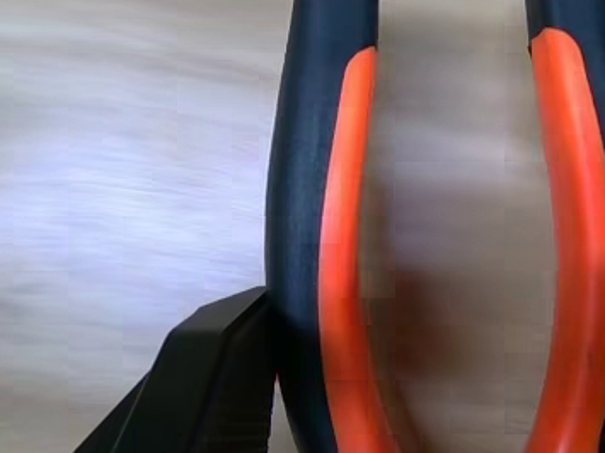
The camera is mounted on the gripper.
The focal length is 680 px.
Please report the distance between the lens and pixel x=517, y=387. Answer in a sentence. Answer: It's roughly 113 millimetres from the lens.
Find the depth of pixel x=282, y=370. Answer in a sentence. Answer: That's 91 millimetres.
Please estimate how far pixel x=566, y=164 lies from the orange-and-black pliers at x=336, y=261. Tell me briefly. Answer: Somewhere around 33 millimetres.
Compute the depth of the orange-and-black pliers at x=336, y=261 in camera coordinates. Tell me briefly. Answer: Approximately 87 millimetres.
